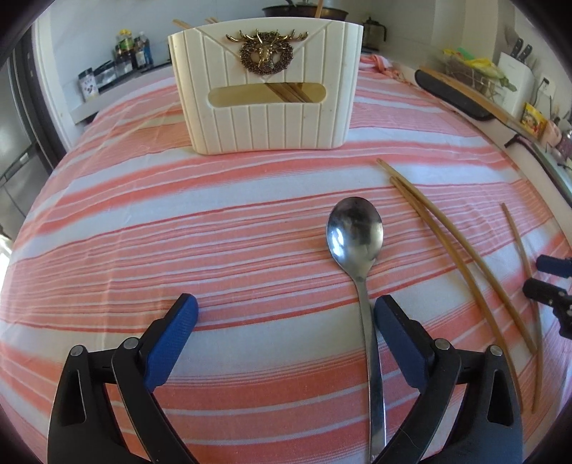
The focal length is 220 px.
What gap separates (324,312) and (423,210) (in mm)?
111

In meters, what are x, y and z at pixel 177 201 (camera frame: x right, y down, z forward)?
(-0.082, -0.027, 0.155)

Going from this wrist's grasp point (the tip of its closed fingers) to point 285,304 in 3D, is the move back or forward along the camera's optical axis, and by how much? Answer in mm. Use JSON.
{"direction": "back", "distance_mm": 20}

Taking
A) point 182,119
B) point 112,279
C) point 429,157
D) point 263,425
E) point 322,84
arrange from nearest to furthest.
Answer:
point 263,425 < point 112,279 < point 322,84 < point 429,157 < point 182,119

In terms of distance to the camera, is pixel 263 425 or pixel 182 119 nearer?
pixel 263 425

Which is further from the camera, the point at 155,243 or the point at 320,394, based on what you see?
the point at 155,243

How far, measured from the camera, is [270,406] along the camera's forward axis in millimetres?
79

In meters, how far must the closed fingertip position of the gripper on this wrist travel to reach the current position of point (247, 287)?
0.025

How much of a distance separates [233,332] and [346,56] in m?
0.200

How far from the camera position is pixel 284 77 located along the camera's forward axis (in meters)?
0.137

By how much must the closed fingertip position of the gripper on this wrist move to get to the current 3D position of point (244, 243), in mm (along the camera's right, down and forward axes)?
(-24, -30, 3)

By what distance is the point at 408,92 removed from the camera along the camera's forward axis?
365 millimetres

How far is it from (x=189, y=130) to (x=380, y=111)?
257mm

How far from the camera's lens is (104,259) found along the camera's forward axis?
0.407 feet

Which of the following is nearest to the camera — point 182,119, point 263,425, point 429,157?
point 263,425

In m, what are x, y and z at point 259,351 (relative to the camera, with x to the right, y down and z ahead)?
(-0.012, 0.056, 0.096)

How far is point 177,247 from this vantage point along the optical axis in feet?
0.430

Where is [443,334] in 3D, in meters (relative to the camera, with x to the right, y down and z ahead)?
(0.092, 0.057, 0.093)

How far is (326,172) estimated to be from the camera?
0.172 meters

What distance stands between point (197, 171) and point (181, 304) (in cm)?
12.4

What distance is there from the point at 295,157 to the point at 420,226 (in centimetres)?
11.8

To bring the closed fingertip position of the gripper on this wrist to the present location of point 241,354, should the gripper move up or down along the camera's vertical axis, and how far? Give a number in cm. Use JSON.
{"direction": "down", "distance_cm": 2.3}

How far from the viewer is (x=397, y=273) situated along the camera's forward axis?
0.118 meters

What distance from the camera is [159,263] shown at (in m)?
0.124

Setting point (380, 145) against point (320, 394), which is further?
point (380, 145)

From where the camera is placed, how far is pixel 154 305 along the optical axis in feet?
0.352

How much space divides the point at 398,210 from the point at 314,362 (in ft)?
0.395
